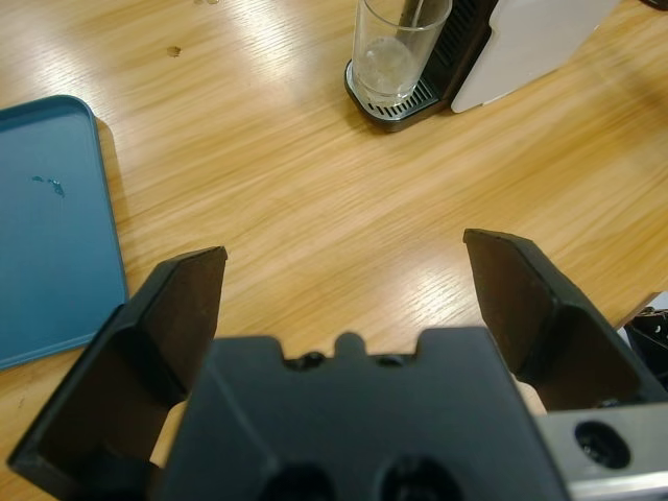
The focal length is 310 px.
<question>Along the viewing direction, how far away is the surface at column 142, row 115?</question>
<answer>around 30.3 centimeters</answer>
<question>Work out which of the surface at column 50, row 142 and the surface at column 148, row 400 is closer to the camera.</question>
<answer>the surface at column 148, row 400</answer>
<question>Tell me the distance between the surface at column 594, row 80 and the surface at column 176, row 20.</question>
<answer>around 49.5 centimeters</answer>
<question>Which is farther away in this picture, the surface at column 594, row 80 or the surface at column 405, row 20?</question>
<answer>the surface at column 594, row 80</answer>
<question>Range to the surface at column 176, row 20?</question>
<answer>around 33.1 centimeters</answer>
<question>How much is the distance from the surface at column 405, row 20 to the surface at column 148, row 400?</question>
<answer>around 36.1 centimeters</answer>
